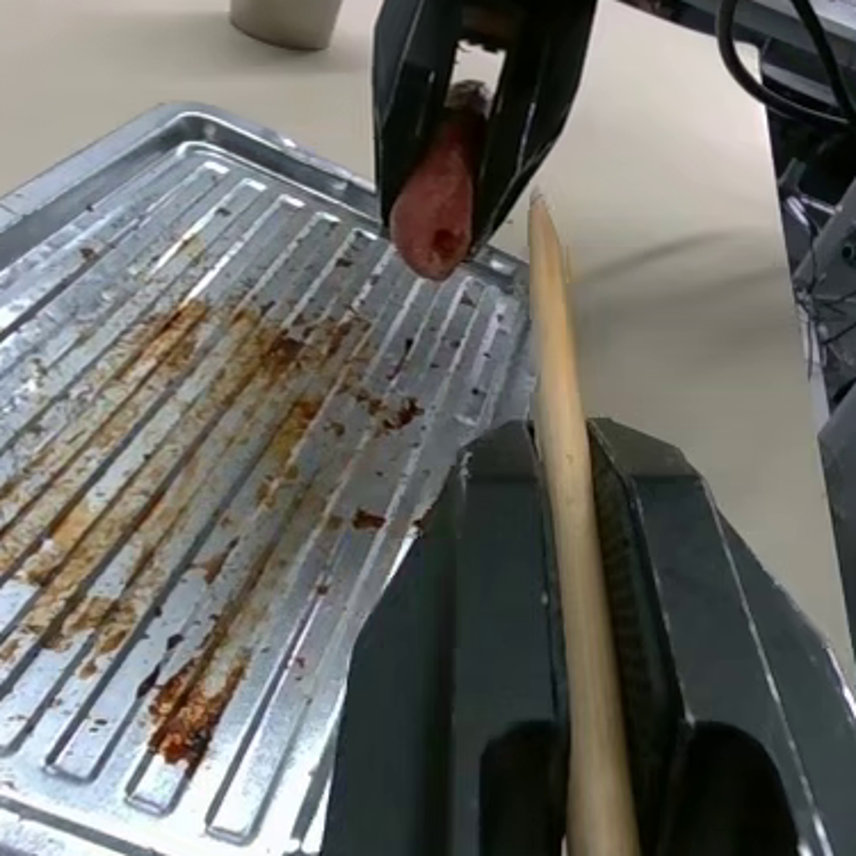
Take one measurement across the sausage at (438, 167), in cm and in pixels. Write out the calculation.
True size: about 3.9 cm
Edges: (424, 274), (448, 95)
Size in pixels = sqrt((448 - 424)^2 + (274 - 95)^2) = 181 px
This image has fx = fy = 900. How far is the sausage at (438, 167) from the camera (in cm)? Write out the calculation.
Depth = focal length * true size / size in pixels = 900 * 3.9 / 181 = 19.4 cm
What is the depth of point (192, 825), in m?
0.139
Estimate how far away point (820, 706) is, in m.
0.062
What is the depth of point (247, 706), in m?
0.157
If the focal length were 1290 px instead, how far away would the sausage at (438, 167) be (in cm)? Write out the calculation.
Depth = focal length * true size / size in pixels = 1290 * 3.9 / 181 = 27.8 cm
